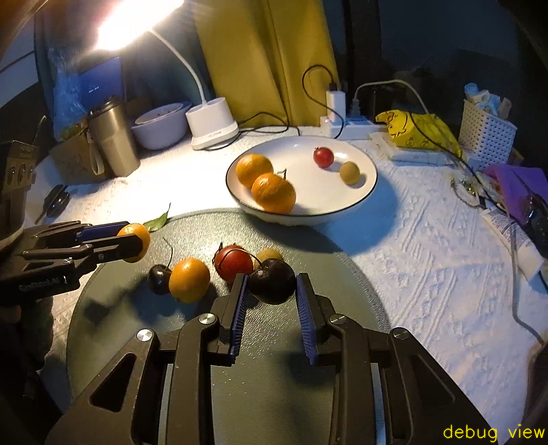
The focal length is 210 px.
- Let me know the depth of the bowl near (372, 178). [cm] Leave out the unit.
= 21.6
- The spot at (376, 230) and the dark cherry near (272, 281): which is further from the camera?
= spot at (376, 230)
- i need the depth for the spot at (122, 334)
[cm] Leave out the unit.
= 13.7
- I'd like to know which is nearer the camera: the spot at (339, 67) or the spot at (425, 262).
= spot at (425, 262)
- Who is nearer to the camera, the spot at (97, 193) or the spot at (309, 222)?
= spot at (309, 222)
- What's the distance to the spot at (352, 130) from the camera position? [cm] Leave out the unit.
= 33.3
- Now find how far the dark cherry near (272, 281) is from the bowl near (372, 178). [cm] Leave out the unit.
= 17.4
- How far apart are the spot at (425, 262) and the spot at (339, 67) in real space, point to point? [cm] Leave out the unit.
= 43.2
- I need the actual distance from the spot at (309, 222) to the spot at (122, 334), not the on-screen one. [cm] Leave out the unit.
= 20.4
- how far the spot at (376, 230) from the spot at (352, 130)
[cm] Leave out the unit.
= 22.7
